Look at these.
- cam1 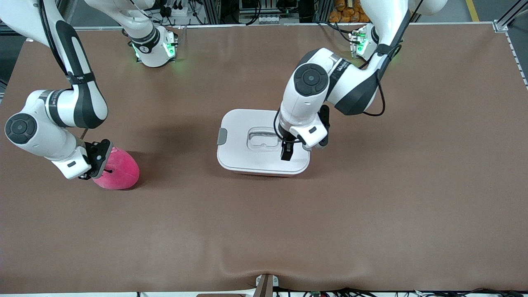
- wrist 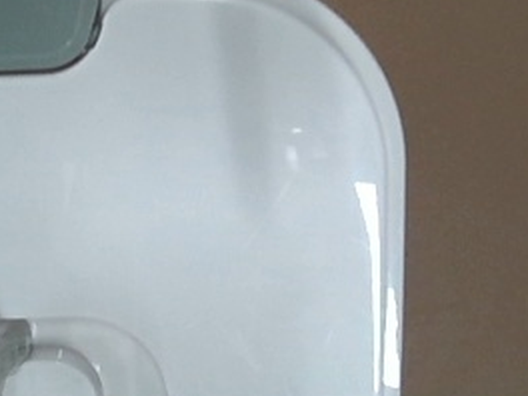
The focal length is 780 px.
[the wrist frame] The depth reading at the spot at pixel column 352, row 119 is 221 mm.
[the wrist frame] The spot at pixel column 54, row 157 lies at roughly 217 mm from the camera.
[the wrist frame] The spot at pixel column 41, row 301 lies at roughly 229 mm from the camera.
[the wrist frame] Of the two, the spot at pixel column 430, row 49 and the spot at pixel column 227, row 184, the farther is the spot at pixel column 430, row 49.
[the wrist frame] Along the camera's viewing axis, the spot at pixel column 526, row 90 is 383 mm out.
